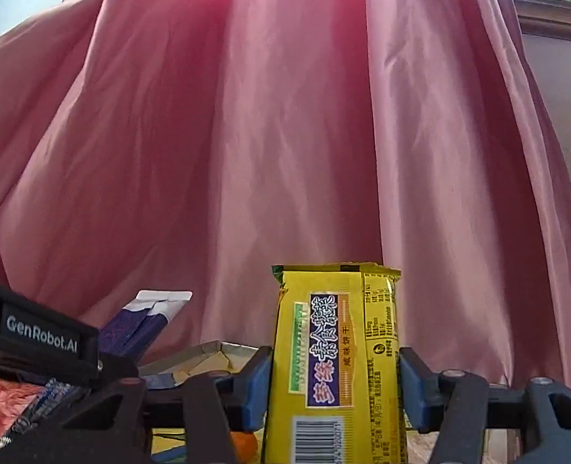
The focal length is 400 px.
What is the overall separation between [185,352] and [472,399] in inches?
16.53

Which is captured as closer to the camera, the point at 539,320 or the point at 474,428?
the point at 474,428

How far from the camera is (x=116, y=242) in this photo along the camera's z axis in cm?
54.0

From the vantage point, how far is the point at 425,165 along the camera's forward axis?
36.0 centimetres

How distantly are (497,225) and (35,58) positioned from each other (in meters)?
0.564

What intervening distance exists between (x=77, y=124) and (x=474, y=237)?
0.437 m

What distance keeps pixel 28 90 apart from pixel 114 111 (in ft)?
0.429

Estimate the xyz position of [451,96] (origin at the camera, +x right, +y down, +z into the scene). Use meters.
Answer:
(0.151, -0.129, 0.335)

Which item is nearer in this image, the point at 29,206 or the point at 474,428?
the point at 474,428

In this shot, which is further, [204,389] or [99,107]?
[99,107]

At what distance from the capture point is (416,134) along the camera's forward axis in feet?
1.173

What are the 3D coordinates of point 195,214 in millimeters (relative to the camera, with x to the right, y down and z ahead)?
(-137, -27, 598)

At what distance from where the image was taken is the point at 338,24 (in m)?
0.420

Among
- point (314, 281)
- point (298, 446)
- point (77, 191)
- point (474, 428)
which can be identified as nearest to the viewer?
point (474, 428)

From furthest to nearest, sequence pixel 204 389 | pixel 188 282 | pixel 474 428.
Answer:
pixel 188 282
pixel 204 389
pixel 474 428

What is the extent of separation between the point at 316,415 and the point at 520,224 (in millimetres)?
331

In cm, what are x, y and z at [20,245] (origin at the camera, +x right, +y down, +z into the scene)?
(-32.1, 1.0, 40.6)

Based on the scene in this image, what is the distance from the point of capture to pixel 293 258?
45.4 centimetres

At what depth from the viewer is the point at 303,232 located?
0.446 m

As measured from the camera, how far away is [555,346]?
0.361 metres

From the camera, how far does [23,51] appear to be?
0.379 meters

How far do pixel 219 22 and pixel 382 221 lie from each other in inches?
14.87

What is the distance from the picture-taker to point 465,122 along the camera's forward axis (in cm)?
33.4
